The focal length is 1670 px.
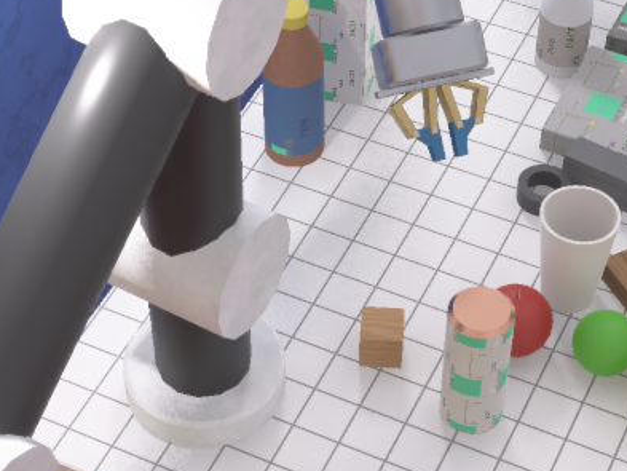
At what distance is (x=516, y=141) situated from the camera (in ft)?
5.30

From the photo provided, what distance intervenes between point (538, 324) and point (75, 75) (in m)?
0.50

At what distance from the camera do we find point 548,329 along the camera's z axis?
141.0cm

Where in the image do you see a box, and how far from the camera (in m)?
(339, 3), 1.561 m

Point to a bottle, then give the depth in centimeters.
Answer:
(294, 91), 152.2 centimeters

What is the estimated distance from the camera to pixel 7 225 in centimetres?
107.6

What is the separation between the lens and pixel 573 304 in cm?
145.9

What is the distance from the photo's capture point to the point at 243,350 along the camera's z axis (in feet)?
4.45

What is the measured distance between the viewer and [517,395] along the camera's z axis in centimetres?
141.0

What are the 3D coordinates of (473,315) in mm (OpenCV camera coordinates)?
(124, 62, 1296)

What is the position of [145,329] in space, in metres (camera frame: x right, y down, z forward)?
(-0.143, 0.080, 1.416)

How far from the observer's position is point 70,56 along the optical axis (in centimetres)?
168.6

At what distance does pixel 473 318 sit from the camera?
1294 millimetres
